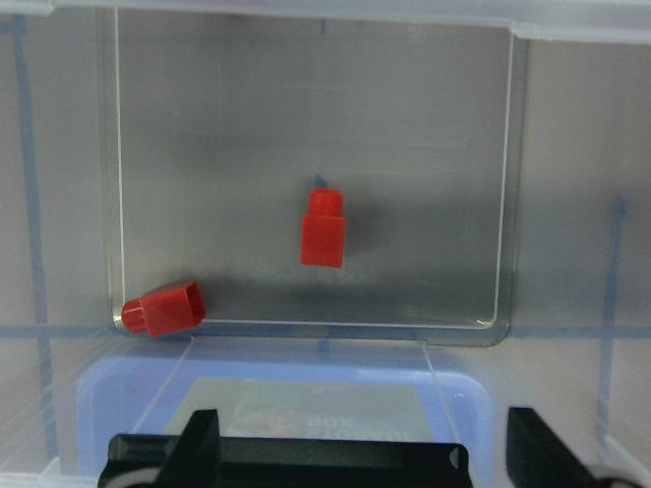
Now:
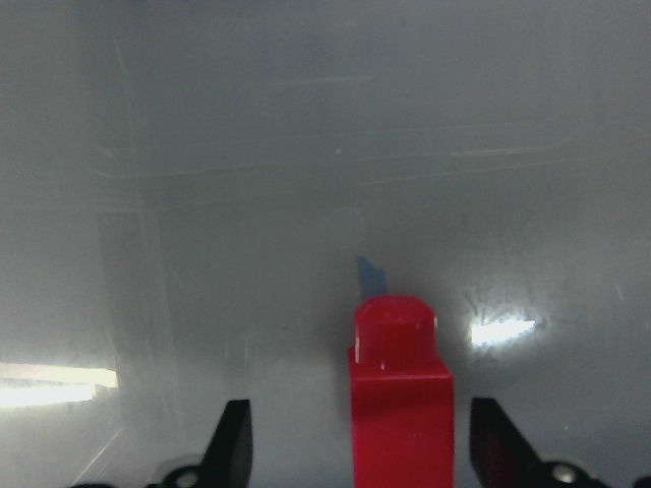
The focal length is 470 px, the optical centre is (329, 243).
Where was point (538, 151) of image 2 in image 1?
[402, 134]
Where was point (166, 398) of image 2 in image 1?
[219, 229]
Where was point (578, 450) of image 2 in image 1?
[409, 278]
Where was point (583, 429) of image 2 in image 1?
[412, 267]
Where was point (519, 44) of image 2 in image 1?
[398, 84]
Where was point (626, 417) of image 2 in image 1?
[433, 264]
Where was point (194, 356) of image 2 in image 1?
[235, 210]
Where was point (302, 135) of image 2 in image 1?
[297, 114]
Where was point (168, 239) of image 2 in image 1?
[230, 154]
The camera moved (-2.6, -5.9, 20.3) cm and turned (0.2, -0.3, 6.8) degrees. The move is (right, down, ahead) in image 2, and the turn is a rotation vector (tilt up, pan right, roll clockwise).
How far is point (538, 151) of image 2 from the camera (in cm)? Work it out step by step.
Match in image 1: (402, 134)
Lens distortion: small
With the camera's turn undone = (402, 134) rotated by (-0.2, 0.3, -6.8) degrees = (391, 128)
Shift in x = 391 - 538 = -147 px
Pixels from centre = 391 - 329 = 62 px
Depth = (focal length · move right - pixels from centre · move ahead) / shift = (470 · (-2.6) - 62 · 20.3) / (-147) = (-1222 - 1258.6) / (-147) = -2480.6 / (-147) = 16.9 cm
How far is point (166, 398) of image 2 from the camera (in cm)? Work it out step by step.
Match in image 1: (219, 229)
Lens distortion: small
With the camera's turn undone = (219, 229) rotated by (-0.2, 0.3, -6.8) degrees = (221, 244)
Shift in y = 244 - 398 = -154 px
Pixels from centre = 244 - 243 = 1 px
Depth = (focal length · move down - pixels from centre · move ahead) / shift = (470 · (-5.9) - 1 · 20.3) / (-154) = (-2773 - 20.3) / (-154) = -2793.3 / (-154) = 18.1 cm
